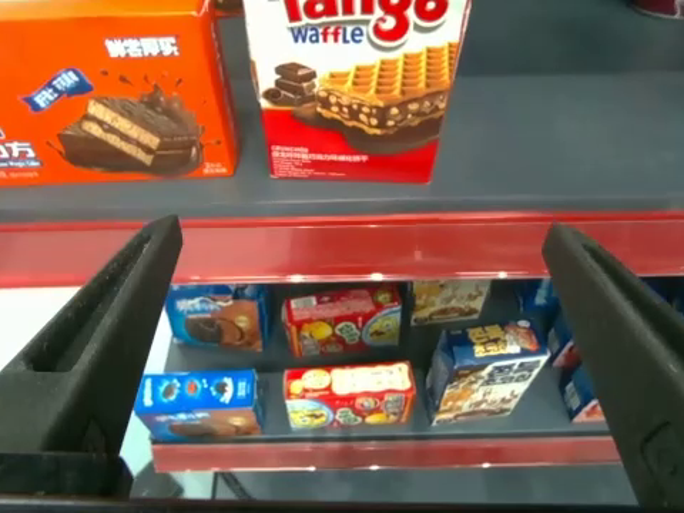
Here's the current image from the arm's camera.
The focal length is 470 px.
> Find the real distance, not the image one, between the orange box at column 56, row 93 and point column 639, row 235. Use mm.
339 millimetres.
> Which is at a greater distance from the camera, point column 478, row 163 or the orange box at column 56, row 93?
Point column 478, row 163.
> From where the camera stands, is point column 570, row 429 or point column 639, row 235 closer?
Point column 639, row 235.
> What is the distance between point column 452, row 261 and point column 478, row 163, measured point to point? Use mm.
67 millimetres.
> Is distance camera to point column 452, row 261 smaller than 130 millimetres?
No.
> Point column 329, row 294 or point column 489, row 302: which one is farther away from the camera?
Point column 489, row 302.
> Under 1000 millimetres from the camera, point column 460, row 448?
Yes.
